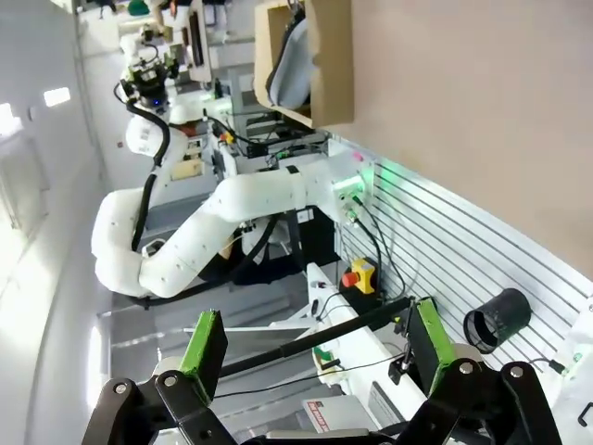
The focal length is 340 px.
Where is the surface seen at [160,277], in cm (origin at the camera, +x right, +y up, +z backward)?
(-31.5, -11.3, -74.3)

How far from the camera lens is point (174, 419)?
0.085 m

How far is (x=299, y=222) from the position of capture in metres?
2.269

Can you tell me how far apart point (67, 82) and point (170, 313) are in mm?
3630

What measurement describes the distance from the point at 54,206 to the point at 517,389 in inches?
147.85

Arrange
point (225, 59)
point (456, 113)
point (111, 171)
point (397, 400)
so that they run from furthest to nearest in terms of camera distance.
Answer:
point (111, 171)
point (225, 59)
point (397, 400)
point (456, 113)

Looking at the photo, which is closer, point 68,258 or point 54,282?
point 54,282

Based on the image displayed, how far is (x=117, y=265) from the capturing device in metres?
0.736

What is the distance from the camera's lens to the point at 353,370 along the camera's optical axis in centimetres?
100.5

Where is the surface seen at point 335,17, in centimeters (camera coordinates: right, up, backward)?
(6.7, 35.0, -48.1)

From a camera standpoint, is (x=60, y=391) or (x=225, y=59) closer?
(x=60, y=391)

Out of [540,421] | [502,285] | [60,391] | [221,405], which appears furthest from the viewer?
[221,405]

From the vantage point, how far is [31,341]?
1768 mm

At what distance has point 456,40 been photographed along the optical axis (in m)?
0.324

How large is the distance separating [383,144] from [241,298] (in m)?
3.862

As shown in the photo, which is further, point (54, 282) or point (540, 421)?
point (54, 282)

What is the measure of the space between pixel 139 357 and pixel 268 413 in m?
1.548

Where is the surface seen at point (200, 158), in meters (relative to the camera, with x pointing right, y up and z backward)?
(-0.926, 0.693, -3.164)

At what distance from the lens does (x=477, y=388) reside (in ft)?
0.273

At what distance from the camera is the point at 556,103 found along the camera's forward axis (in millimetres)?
235

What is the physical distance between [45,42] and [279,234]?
391.8 cm

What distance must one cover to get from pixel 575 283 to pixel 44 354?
2.963 meters

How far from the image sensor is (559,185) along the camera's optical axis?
0.260m
